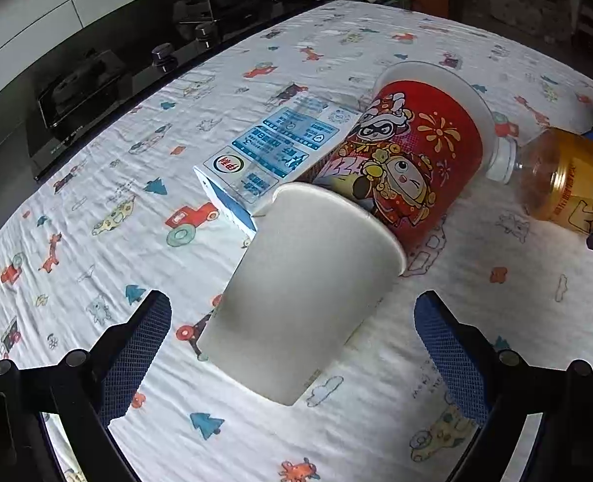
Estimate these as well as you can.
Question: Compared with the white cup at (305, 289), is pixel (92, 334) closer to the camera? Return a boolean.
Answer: False

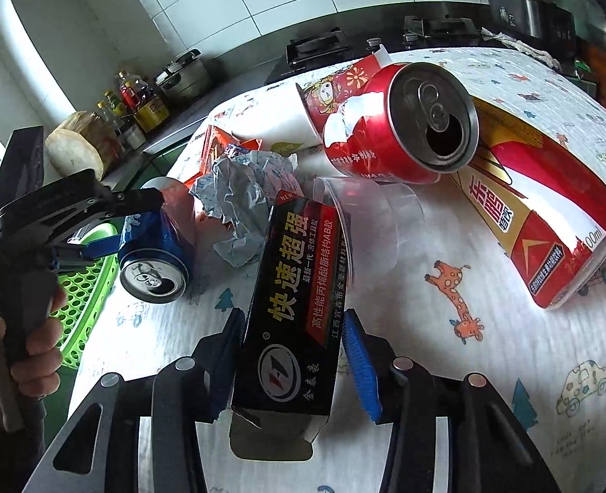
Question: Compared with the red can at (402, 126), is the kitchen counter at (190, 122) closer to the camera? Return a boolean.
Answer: False

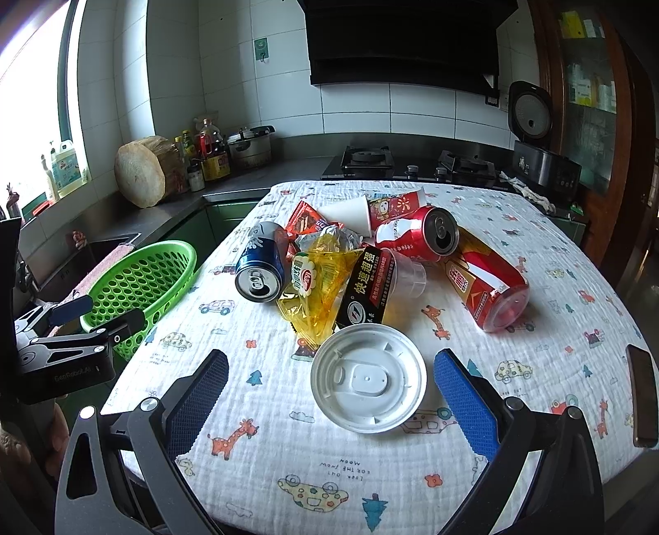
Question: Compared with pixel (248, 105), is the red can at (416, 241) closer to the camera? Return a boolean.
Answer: True

